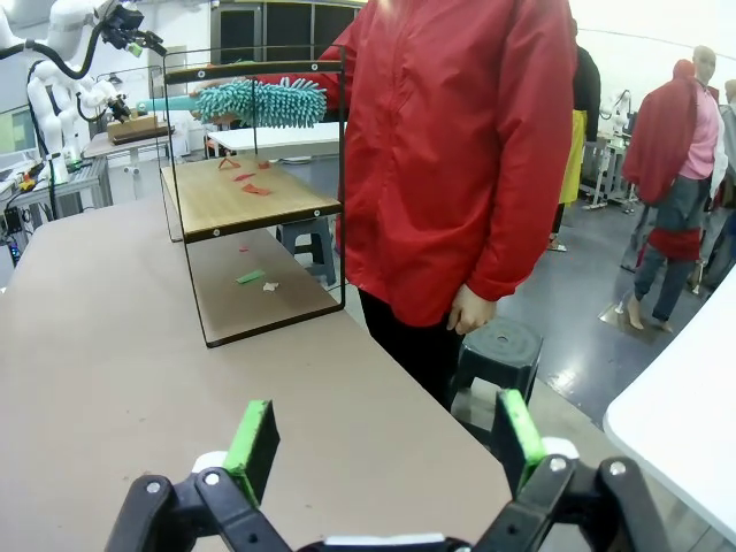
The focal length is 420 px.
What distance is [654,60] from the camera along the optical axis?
4.166 m

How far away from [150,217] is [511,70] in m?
0.885

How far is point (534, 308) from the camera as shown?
87.66 inches

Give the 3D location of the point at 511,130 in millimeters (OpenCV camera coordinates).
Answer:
(199, -220, 526)

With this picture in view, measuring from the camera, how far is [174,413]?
16.17 inches

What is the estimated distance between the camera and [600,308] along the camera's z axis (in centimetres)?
222.5

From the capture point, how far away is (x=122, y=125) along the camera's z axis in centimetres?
209.0

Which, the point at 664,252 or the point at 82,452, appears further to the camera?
the point at 664,252

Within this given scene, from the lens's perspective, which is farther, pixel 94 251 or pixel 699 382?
pixel 94 251

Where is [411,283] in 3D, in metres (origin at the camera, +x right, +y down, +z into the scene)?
(0.071, -0.007, 0.693)

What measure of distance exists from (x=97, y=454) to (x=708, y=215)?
10.662 ft

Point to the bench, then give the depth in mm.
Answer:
(105,346), 499 mm

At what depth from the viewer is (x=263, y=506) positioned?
1.067ft

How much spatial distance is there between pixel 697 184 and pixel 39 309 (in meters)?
2.529

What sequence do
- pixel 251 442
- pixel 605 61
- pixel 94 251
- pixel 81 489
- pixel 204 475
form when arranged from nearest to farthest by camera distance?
pixel 204 475 → pixel 251 442 → pixel 81 489 → pixel 94 251 → pixel 605 61

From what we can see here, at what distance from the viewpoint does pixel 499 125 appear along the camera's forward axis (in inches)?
21.27

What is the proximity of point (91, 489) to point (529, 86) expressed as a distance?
2.313 feet

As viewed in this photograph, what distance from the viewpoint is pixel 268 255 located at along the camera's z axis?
768mm
